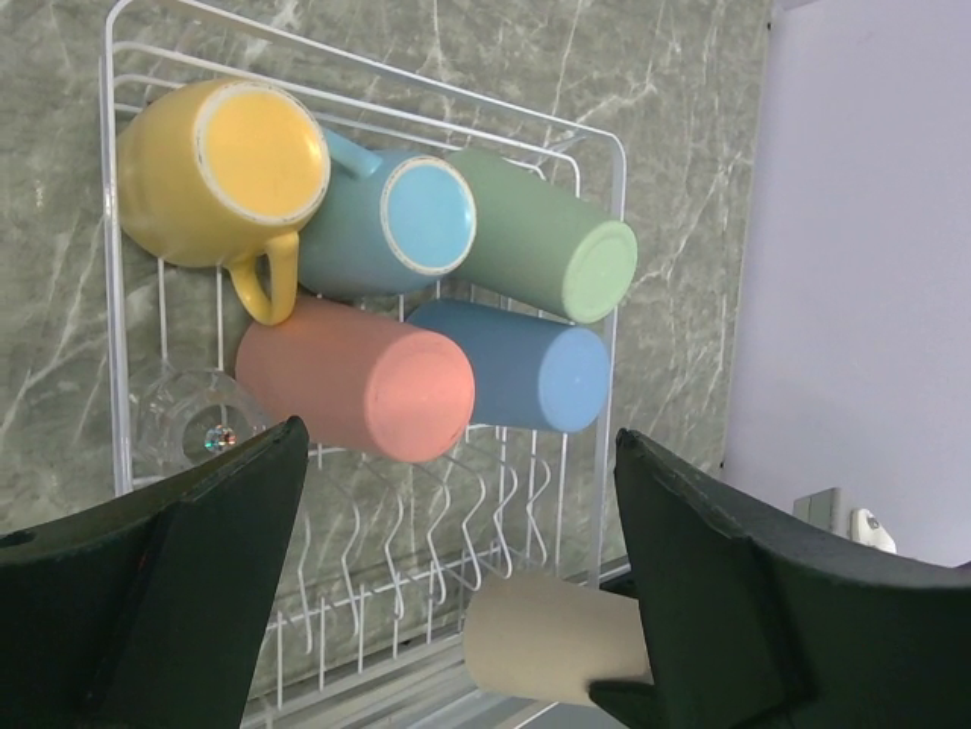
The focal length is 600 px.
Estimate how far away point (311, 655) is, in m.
0.421
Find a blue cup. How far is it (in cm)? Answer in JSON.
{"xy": [540, 371], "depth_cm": 31.8}
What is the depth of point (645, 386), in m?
0.666
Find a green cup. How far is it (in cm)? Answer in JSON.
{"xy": [548, 249], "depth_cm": 31.7}
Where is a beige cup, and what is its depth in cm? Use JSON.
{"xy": [543, 637], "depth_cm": 37.1}
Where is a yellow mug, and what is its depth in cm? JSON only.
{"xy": [223, 163], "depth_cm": 22.7}
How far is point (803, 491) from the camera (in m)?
0.798
